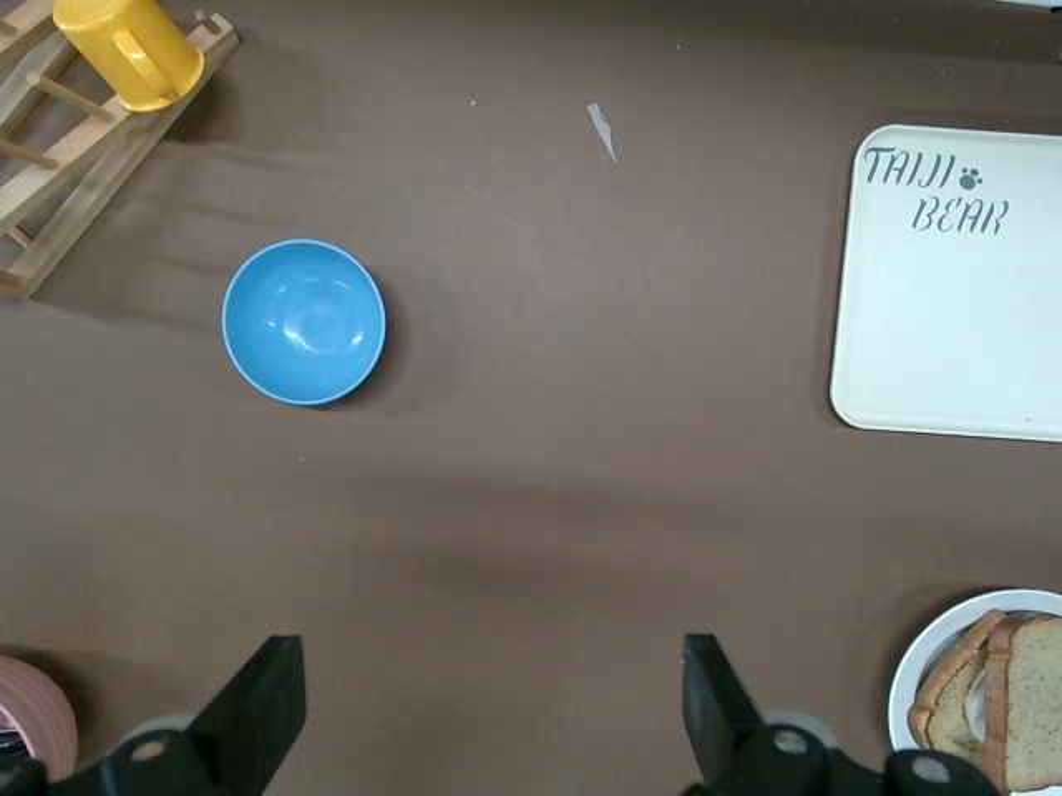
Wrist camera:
The true width of the blue bowl at (304, 319) is 13.2 centimetres.
